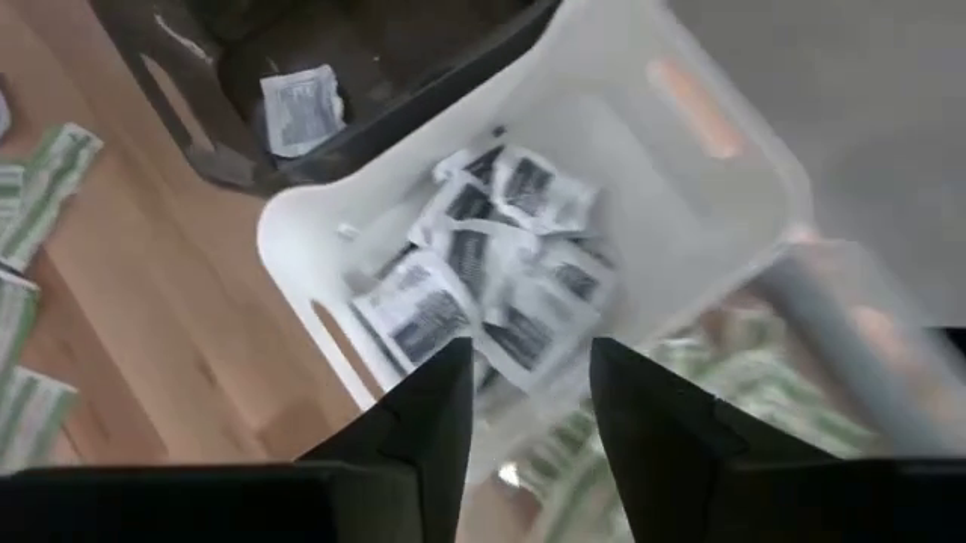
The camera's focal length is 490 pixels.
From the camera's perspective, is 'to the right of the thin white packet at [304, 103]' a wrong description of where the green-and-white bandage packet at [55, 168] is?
Yes.
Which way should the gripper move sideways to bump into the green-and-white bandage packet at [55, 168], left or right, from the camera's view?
Left.
